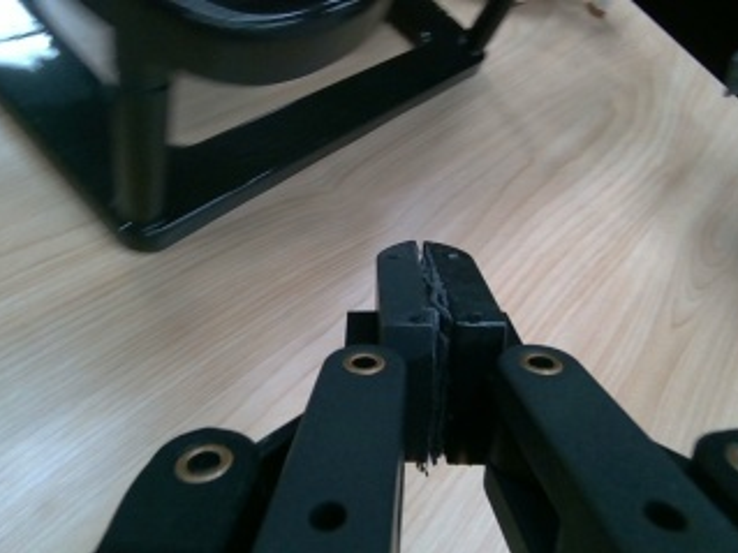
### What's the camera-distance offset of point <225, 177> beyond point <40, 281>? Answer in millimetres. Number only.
38

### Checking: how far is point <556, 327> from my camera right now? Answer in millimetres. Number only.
254

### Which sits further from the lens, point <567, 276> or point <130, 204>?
point <567, 276>

